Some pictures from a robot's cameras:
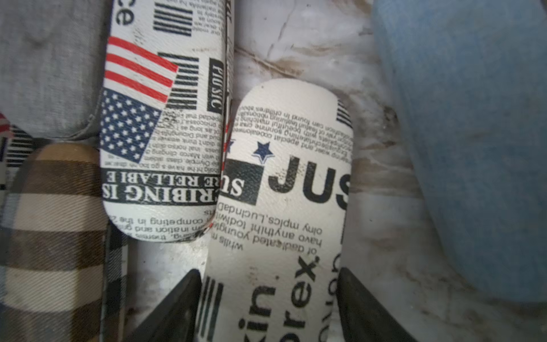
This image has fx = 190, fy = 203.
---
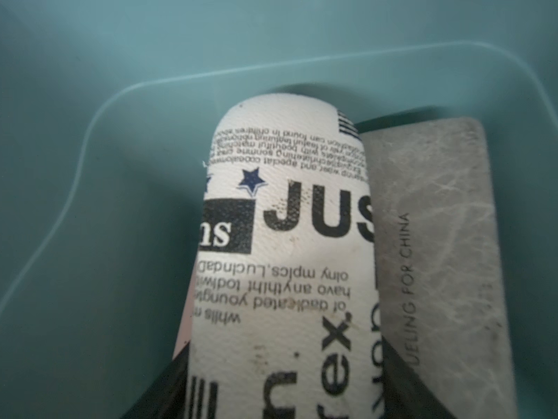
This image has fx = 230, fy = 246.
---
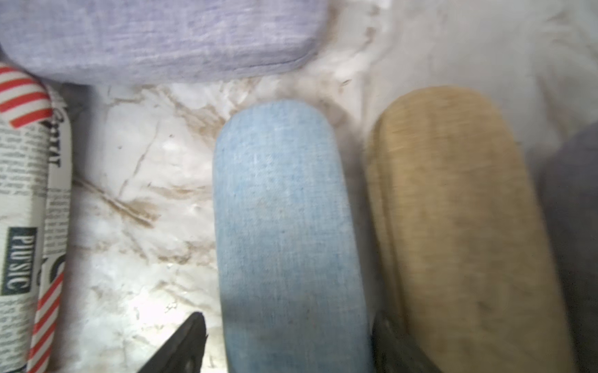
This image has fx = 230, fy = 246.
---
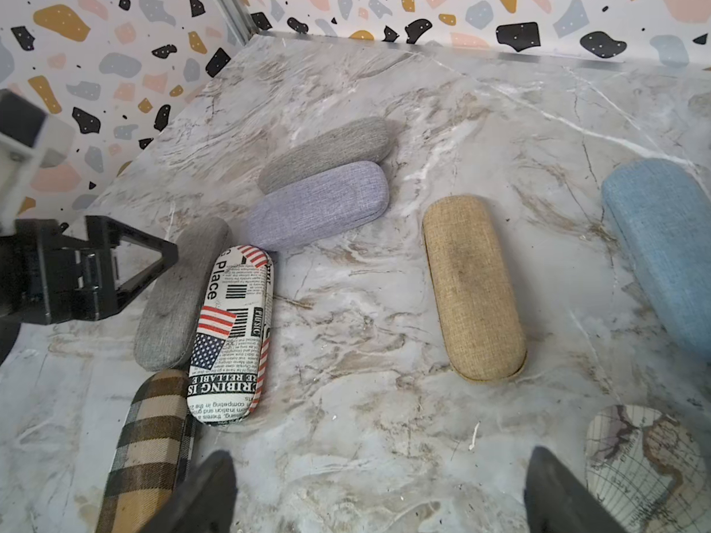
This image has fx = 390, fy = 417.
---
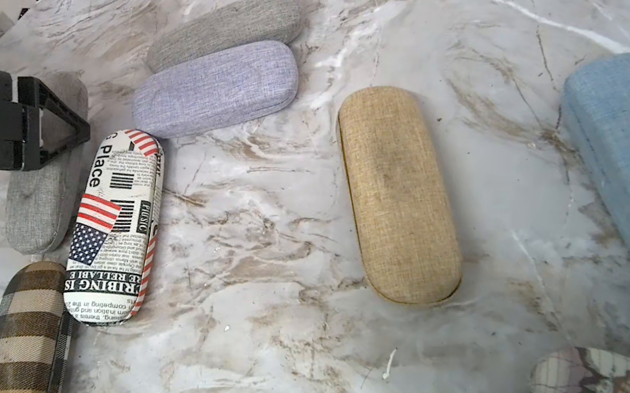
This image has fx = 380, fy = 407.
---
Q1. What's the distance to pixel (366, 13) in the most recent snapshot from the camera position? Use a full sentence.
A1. Pixel (366, 13) in the most recent snapshot sits about 39.5 cm away.

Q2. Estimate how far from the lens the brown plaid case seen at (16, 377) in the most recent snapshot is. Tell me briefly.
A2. 22.5 cm from the camera.

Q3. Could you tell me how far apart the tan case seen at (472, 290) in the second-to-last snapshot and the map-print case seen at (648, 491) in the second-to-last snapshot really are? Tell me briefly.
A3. approx 14.8 cm

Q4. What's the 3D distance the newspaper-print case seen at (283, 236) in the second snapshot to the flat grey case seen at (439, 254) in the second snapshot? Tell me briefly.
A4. About 7.0 cm, straight-line.

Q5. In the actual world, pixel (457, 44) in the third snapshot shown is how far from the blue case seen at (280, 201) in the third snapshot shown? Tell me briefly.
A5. Around 13.4 cm, point to point.

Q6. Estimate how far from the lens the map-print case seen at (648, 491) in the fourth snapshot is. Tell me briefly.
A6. It's 20.1 cm away.

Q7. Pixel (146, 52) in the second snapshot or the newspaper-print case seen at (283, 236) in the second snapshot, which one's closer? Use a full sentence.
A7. The newspaper-print case seen at (283, 236) in the second snapshot is in front.

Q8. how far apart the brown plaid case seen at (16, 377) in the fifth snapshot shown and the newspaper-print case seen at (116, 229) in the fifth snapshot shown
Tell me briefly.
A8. Straight line: 11.4 cm.

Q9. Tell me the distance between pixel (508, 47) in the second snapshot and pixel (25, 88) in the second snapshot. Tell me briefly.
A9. Around 18.3 cm, point to point.

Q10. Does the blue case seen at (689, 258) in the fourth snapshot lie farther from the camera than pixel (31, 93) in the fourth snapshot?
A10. No

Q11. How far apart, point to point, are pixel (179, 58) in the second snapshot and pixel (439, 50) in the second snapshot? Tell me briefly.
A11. Just about 11.2 cm.

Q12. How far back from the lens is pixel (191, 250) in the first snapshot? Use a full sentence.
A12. The camera is 12.0 cm from pixel (191, 250) in the first snapshot.

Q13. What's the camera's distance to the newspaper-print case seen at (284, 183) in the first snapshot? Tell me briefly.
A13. 8.2 cm.

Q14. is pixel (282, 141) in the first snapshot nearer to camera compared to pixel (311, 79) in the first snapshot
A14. Yes

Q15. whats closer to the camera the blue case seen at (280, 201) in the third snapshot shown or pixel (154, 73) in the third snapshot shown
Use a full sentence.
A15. The blue case seen at (280, 201) in the third snapshot shown sits closer.

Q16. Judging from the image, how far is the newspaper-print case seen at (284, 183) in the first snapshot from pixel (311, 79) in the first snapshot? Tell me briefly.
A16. Roughly 7.2 cm.

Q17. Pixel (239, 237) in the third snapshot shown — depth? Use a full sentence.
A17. The camera is 8.8 cm from pixel (239, 237) in the third snapshot shown.

